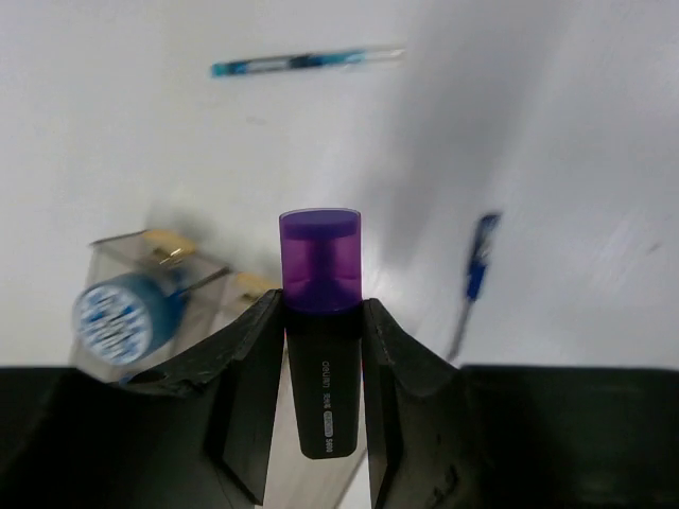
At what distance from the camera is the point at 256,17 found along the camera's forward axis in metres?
0.293

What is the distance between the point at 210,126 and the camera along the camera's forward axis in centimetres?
31.6

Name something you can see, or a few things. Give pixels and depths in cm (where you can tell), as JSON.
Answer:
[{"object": "round blue-white tub", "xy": [114, 318], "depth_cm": 28.3}, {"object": "purple cap", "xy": [319, 255], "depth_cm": 12.9}, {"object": "clear container", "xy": [159, 255]}]

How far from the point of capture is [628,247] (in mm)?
281

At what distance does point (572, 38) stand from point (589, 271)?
15.4 centimetres

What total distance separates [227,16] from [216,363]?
29.3cm

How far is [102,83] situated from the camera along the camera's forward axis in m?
0.325

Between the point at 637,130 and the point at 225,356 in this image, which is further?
the point at 637,130

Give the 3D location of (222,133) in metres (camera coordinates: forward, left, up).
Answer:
(0.316, 0.089, 0.095)

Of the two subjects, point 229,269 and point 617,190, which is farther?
point 229,269

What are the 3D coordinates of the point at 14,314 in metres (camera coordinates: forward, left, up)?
(0.390, 0.308, -0.053)

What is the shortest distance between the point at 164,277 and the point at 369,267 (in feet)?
0.506

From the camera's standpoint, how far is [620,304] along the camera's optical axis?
0.290m

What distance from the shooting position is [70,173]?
1.138ft

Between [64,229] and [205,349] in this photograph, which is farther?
[64,229]

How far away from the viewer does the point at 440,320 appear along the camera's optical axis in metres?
0.316

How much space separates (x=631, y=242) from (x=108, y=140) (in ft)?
1.305

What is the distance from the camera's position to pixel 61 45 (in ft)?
1.065
